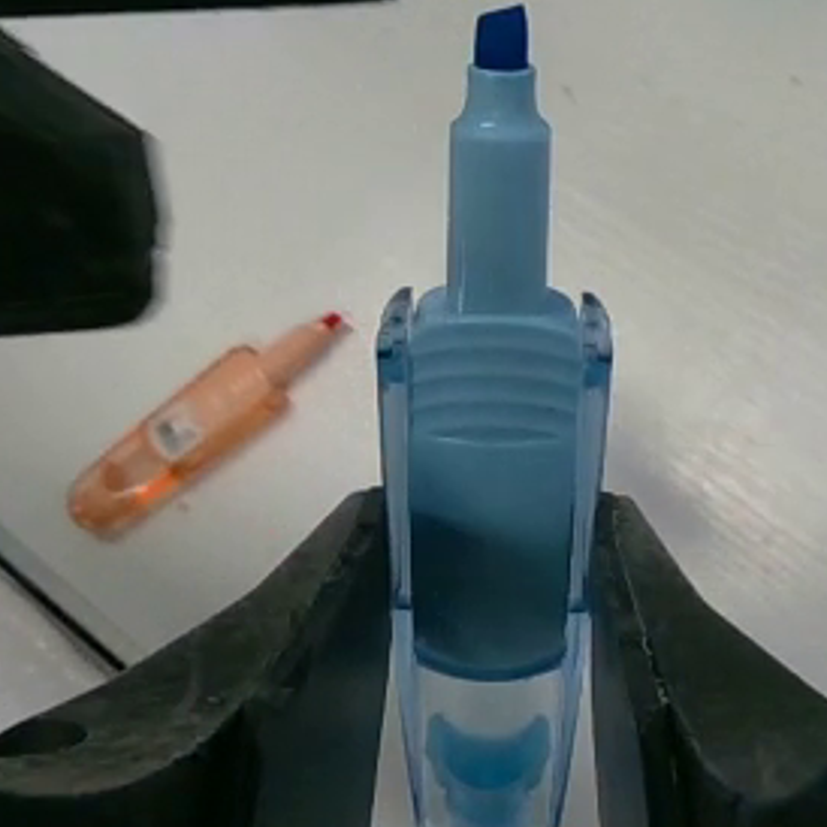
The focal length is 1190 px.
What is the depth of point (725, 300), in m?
0.378
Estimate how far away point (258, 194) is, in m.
0.430
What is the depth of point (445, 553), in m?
0.138
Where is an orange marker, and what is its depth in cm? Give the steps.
Location: (230, 399)
Edges: (80, 521), (339, 314)
Size in the image = √((339 - 80)² + (521 - 314)²) = 332 px
Actual size ≈ 11.2 cm
Distance from the camera = focal length · actual size / size in the image = 1190 · 11.2 / 332 = 40.1 cm
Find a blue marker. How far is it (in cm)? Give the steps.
Location: (493, 369)
Edges: (384, 433), (602, 433)
Size in the image = 602 - 384 = 218 px
Actual size ≈ 2.5 cm
Distance from the camera = focal length · actual size / size in the image = 1190 · 2.5 / 218 = 13.6 cm
